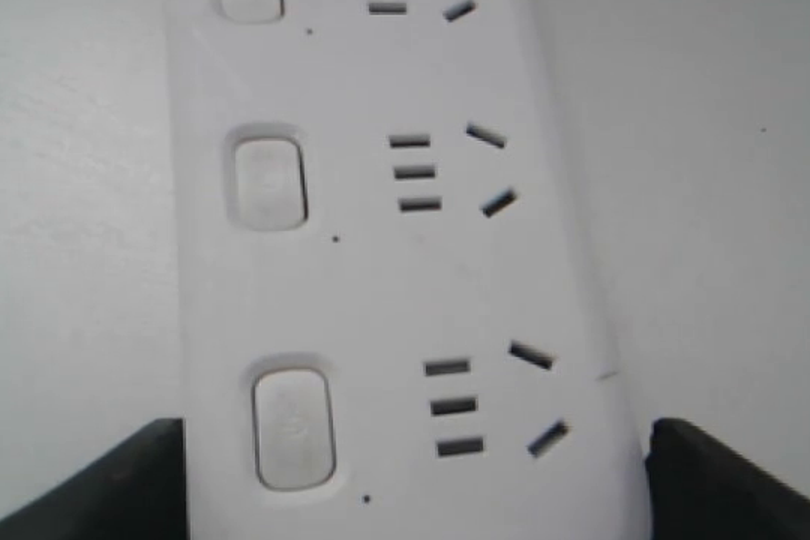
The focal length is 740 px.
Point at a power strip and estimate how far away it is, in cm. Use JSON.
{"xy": [416, 473], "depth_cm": 10.9}
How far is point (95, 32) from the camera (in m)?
0.16
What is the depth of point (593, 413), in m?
0.12
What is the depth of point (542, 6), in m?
0.18
